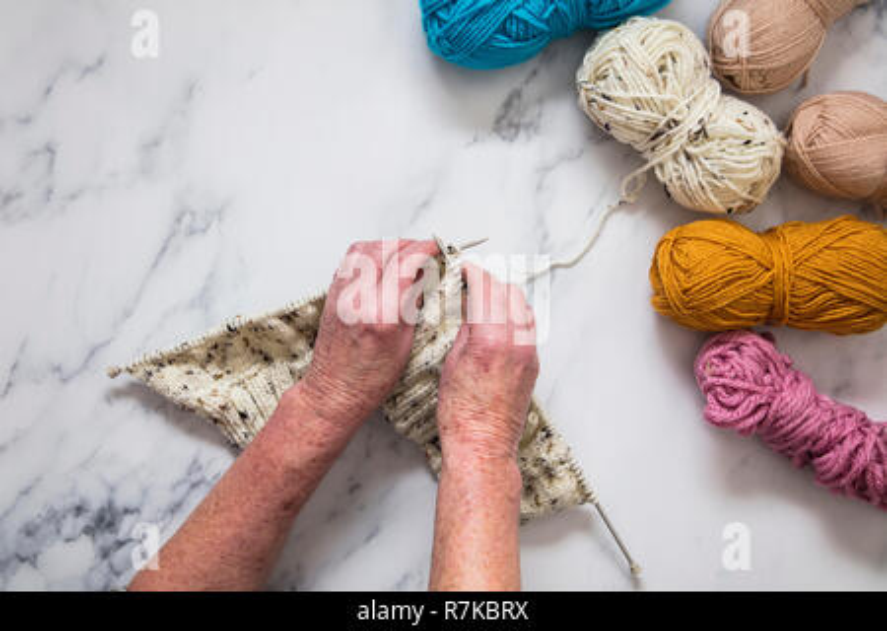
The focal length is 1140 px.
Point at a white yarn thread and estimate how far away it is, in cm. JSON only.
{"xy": [675, 123], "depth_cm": 79.7}
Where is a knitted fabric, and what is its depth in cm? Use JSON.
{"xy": [282, 359], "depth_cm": 83.1}
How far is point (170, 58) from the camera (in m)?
0.854
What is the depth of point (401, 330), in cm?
79.0
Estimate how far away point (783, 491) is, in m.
0.879
